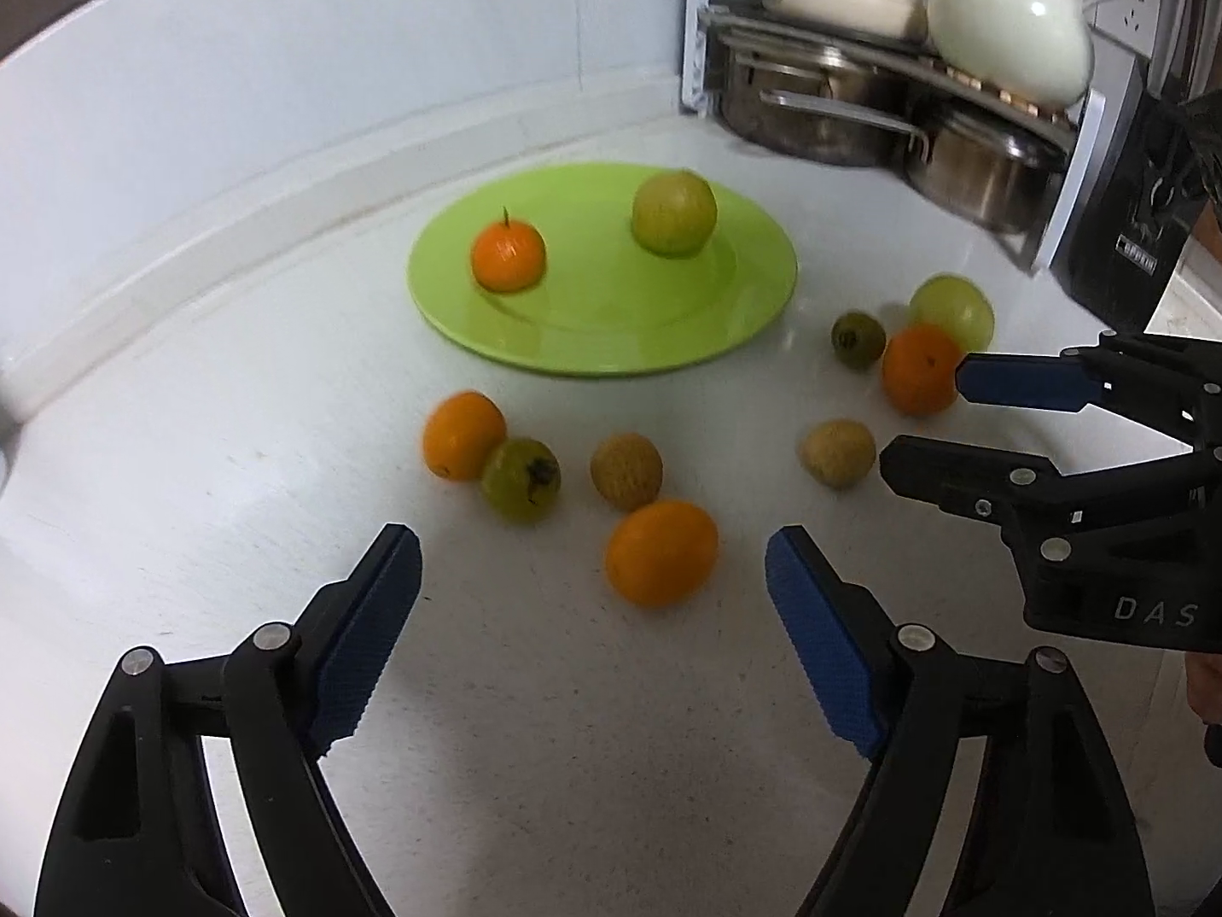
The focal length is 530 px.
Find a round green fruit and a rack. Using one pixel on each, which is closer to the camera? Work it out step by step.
Round green fruit: pixel (674, 214), depth ≈ 27.4 cm
Rack: pixel (698, 43), depth ≈ 44.3 cm
Compare the depths: 27.4 < 44.3
Closer: round green fruit
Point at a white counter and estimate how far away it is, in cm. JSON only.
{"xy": [173, 564], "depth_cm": 16.6}
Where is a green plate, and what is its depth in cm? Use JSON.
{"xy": [600, 342], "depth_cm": 23.4}
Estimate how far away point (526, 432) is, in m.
0.217
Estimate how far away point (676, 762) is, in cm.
12.8
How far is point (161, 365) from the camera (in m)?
0.255
